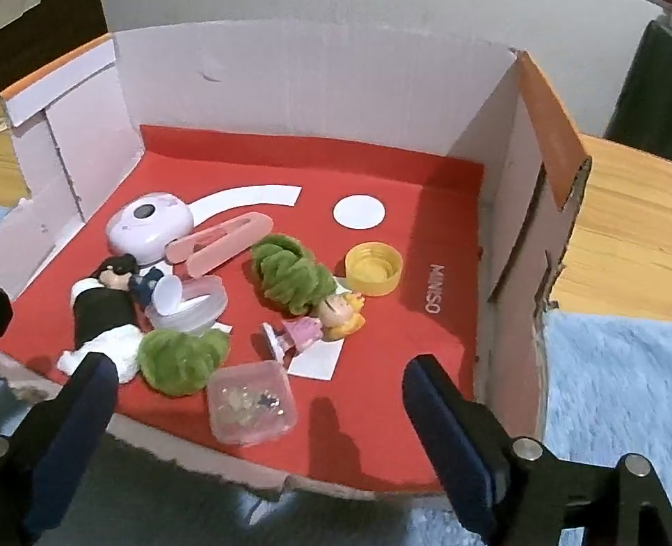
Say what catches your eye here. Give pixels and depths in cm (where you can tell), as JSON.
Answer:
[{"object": "light blue fluffy towel", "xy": [658, 400]}, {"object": "open cardboard box", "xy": [303, 80], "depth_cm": 25.2}, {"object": "small doll", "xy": [328, 323], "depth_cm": 19.3}, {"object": "yellow cap", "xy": [373, 269], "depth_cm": 22.9}, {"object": "lilac earbud case", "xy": [147, 222], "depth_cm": 22.4}, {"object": "black-and-white figurine", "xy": [101, 313], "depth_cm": 17.9}]

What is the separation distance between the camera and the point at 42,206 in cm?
22.3

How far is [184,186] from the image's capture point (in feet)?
0.94

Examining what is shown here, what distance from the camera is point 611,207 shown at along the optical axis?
0.30 metres

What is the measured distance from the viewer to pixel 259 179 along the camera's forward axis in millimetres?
291

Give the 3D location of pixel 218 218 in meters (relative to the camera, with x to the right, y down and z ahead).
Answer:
(-0.074, -0.035, 0.264)

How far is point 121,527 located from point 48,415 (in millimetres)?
104

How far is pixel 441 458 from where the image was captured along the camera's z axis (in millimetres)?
92

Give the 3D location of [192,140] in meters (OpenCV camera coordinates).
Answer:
(-0.105, -0.099, 0.296)

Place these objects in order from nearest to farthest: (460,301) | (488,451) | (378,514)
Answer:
(488,451) → (378,514) → (460,301)

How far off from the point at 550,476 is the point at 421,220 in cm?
20.4

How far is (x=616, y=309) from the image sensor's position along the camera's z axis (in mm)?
227

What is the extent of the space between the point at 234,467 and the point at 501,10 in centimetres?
126.4

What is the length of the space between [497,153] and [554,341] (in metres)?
0.12

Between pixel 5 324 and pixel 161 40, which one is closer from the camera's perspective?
pixel 5 324

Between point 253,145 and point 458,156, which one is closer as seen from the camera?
point 458,156

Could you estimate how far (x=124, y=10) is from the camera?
121.8 centimetres

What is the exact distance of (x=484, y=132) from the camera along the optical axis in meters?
0.24
